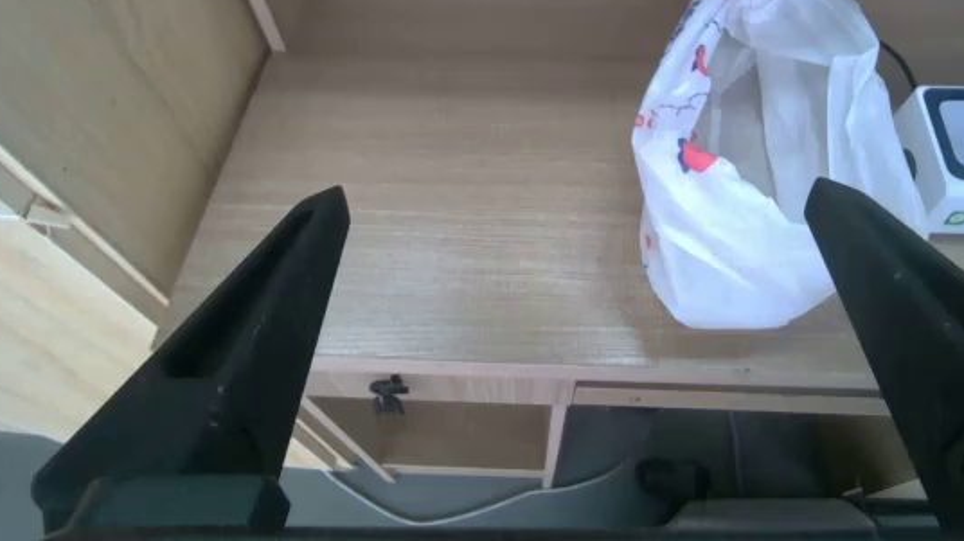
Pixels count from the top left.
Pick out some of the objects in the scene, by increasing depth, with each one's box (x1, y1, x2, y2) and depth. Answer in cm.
small black object: [32, 187, 349, 534]; 7.4 cm
small black object: [369, 374, 410, 415]; 49.1 cm
small black object: [635, 457, 710, 510]; 105.5 cm

